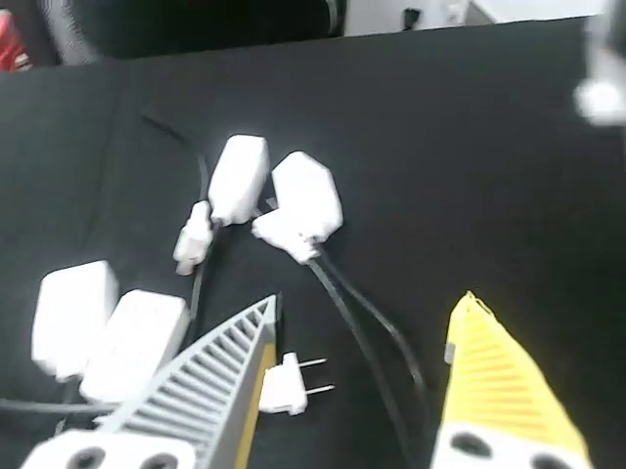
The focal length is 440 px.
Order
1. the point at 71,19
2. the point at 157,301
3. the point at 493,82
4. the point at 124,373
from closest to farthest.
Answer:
1. the point at 124,373
2. the point at 157,301
3. the point at 493,82
4. the point at 71,19

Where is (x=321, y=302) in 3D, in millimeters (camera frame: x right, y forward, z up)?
(10, 232, -38)

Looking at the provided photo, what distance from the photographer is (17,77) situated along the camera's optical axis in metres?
0.370

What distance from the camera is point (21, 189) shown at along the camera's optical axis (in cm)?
28.6

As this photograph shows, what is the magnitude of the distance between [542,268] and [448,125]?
128mm

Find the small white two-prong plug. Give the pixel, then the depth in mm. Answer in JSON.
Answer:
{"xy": [290, 382], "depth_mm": 194}

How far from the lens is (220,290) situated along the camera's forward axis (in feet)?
0.776

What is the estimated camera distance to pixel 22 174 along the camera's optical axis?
11.62 inches

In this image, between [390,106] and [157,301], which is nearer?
[157,301]

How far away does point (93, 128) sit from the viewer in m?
0.325

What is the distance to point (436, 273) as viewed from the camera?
0.243 metres

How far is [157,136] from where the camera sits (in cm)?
31.9

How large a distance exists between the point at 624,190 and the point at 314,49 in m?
0.261

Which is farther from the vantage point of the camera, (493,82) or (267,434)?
(493,82)

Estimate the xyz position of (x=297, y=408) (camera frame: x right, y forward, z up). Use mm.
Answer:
(-2, 192, -77)

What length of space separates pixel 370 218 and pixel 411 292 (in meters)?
0.055

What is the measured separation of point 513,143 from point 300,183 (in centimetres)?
16.4

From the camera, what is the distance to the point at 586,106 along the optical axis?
0.339 meters

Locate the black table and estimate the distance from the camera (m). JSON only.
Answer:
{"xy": [469, 147], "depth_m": 0.309}
